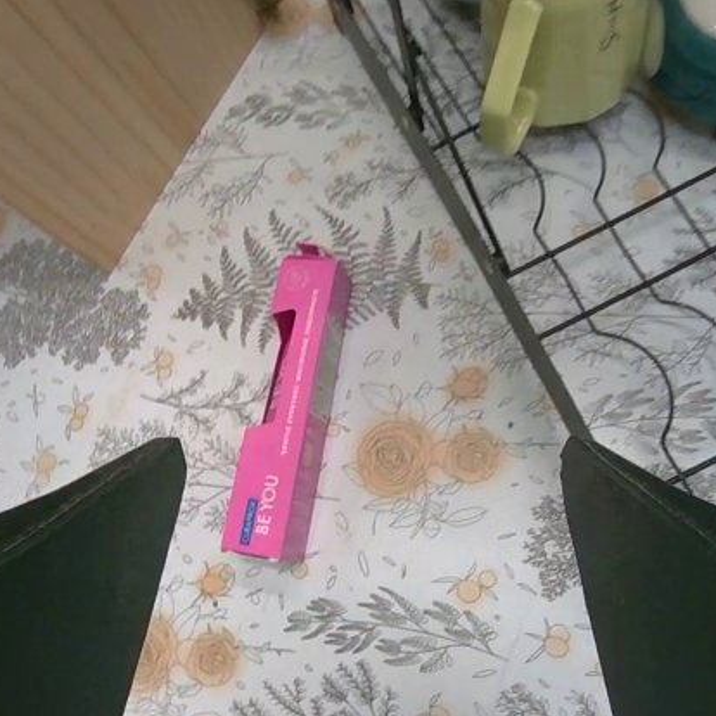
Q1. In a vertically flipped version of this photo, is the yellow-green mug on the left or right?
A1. Right

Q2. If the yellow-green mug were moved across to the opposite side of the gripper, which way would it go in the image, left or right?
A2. Left

